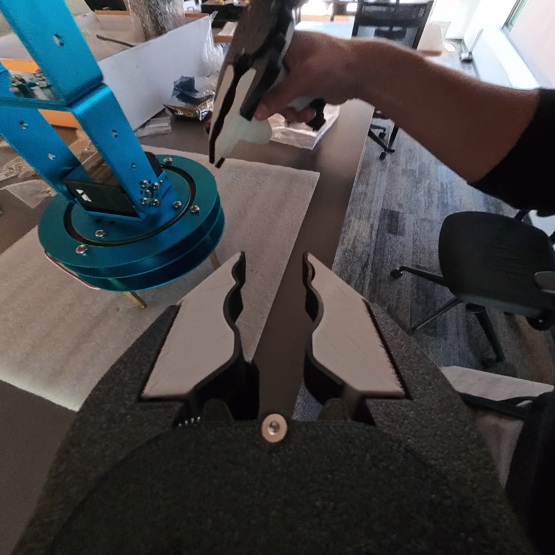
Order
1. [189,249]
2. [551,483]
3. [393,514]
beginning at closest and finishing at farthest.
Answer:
1. [393,514]
2. [189,249]
3. [551,483]

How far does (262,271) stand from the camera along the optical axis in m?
0.22

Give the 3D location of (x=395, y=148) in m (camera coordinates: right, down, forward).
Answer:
(1.173, -1.285, 2.324)

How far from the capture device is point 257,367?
173 millimetres

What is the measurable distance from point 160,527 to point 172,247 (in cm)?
12.9

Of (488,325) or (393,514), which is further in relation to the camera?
(488,325)

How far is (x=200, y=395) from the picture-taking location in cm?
6.3

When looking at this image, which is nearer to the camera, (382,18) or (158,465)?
(158,465)

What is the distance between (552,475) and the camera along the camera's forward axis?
204 millimetres

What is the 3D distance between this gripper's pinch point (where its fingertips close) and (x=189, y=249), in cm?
5.8

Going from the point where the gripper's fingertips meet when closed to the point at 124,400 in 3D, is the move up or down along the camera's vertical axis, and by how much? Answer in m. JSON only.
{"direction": "down", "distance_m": 0.046}

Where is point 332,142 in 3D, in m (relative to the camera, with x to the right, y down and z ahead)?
(0.082, -0.200, 0.347)

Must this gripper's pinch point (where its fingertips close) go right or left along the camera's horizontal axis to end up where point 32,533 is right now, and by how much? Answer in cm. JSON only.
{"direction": "left", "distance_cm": 4.3}

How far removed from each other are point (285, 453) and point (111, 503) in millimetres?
32

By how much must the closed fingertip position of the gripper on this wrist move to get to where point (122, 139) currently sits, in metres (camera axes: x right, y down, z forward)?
(-0.081, -0.058, -0.031)

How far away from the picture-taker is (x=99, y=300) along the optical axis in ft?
0.68

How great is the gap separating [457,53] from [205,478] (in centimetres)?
619.0

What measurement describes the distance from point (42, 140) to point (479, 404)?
0.54 meters

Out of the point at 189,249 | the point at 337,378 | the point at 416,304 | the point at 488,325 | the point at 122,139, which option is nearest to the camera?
the point at 337,378

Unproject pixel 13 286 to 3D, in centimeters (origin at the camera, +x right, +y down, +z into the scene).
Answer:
(-24.7, 0.8, 21.8)

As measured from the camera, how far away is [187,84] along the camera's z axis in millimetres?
402

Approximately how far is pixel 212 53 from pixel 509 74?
364.4 centimetres

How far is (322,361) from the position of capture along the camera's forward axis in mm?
71

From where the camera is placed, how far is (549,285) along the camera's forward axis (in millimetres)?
692

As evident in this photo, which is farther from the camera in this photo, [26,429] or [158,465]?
[26,429]

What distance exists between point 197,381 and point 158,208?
0.438 feet

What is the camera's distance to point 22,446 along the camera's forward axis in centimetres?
15.1
